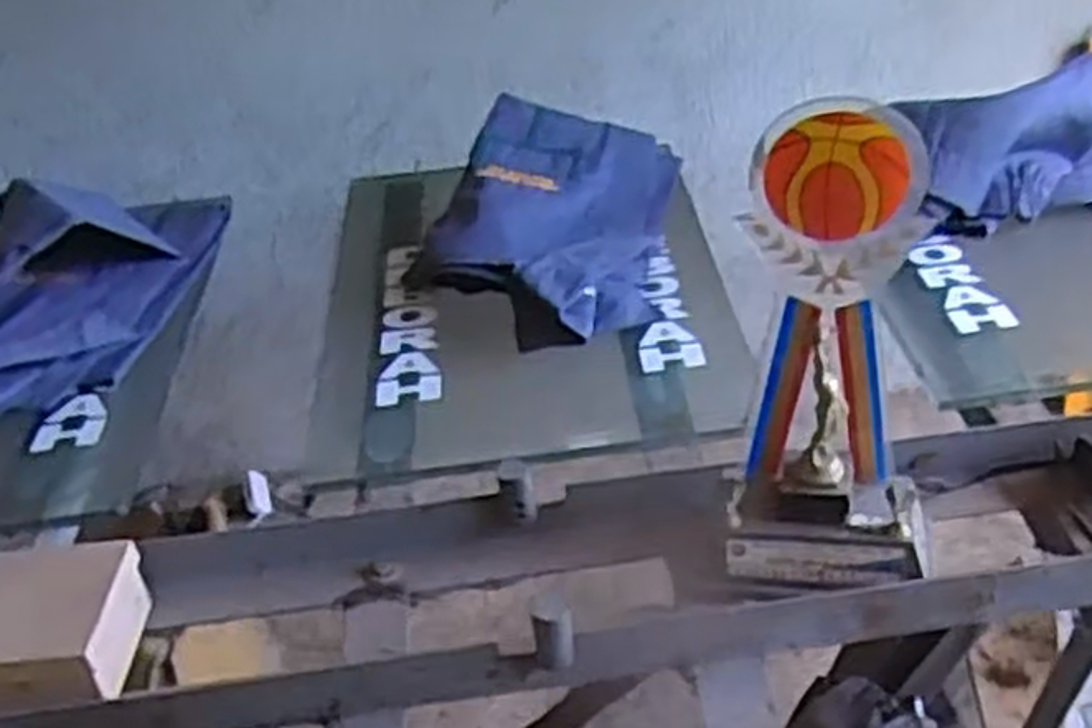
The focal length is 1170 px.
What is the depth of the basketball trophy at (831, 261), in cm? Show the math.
Opposite edges: (834, 97), (825, 585)
Actual size ≈ 32.4 cm
Apparent size = √((834 − 825)² + (585 − 97)²) = 488 px
Depth = focal length × actual size ÷ apparent size = 1170 × 32.4 ÷ 488 = 77.7 cm
